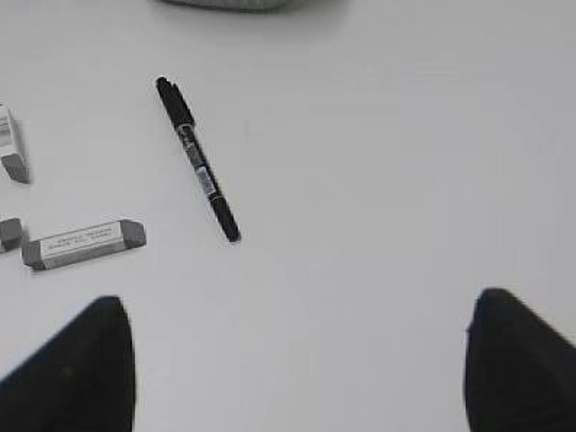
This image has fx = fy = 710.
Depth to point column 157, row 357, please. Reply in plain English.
368 mm or so.
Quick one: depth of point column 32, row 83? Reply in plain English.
Point column 32, row 83 sits about 489 mm away.
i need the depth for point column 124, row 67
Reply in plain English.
496 mm, roughly.
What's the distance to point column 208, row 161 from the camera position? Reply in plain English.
Estimated at 443 mm.
